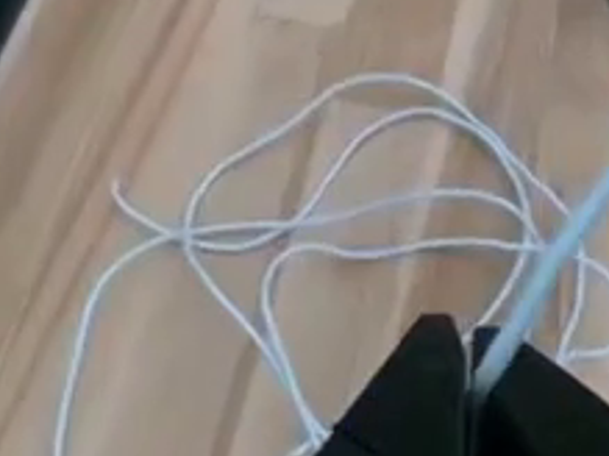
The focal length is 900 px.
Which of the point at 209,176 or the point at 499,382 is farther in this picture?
the point at 209,176

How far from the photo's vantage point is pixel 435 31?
1.266ft

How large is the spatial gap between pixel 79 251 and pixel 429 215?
134 mm

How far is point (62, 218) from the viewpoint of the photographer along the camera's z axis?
1.165 ft

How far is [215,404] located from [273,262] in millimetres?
57

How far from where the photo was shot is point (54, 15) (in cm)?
39.7

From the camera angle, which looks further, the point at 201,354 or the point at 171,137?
the point at 171,137

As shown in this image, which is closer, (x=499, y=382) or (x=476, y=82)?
(x=499, y=382)

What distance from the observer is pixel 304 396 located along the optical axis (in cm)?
32.2

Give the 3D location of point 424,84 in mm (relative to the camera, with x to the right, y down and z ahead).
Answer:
(51, -60, 372)

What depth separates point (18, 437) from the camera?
321mm

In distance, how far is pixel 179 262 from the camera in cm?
34.6

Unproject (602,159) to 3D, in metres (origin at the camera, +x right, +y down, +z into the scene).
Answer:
(0.121, -0.028, 0.357)

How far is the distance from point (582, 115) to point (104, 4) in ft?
0.692

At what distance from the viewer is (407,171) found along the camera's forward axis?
1.175 feet

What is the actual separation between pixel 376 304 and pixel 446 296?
0.026m

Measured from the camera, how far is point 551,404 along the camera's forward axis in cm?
8.1

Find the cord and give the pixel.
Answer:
(321, 229)
